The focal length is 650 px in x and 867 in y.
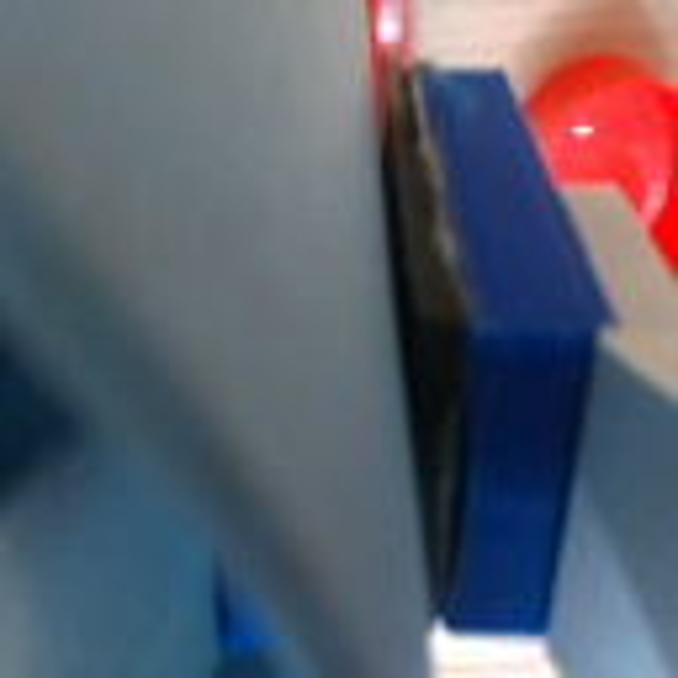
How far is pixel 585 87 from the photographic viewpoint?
1.091 feet

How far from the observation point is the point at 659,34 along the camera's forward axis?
33.5 cm

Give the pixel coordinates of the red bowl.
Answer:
[606, 119]

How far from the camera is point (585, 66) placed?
0.337 metres

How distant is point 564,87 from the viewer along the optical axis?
0.335 metres

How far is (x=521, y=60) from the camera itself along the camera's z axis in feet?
1.112

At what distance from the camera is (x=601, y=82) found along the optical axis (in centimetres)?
33.2
